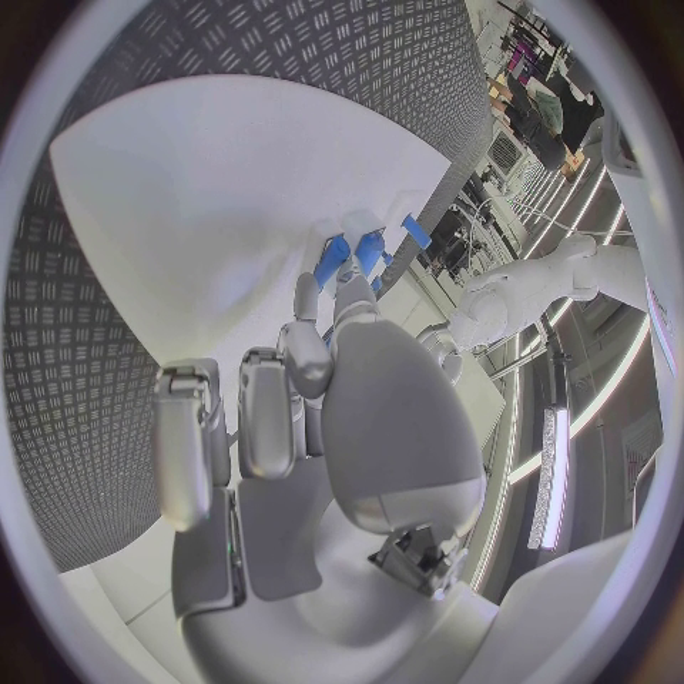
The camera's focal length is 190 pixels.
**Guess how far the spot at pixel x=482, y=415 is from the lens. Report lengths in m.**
1.026 m

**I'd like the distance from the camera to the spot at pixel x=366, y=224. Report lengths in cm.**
14.2 cm

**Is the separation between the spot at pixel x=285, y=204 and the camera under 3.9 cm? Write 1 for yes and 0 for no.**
0

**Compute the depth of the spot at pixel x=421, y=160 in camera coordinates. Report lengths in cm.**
15.6 cm

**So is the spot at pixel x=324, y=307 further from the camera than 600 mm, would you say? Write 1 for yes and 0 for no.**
0

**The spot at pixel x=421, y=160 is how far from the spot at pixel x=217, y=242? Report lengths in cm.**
20.3 cm

